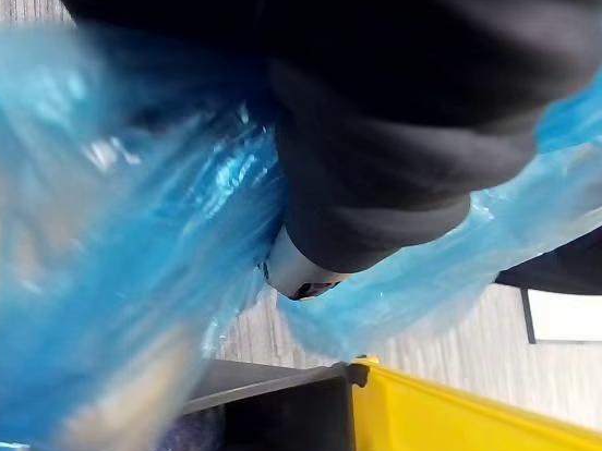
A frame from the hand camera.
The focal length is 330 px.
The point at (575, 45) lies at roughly 4.8 cm from the camera.
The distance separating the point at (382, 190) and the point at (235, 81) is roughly 4.5 cm.
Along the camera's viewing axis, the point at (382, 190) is 6.6 cm out.
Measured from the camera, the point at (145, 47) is 7.5 cm away.
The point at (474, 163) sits 6.8 cm from the camera.
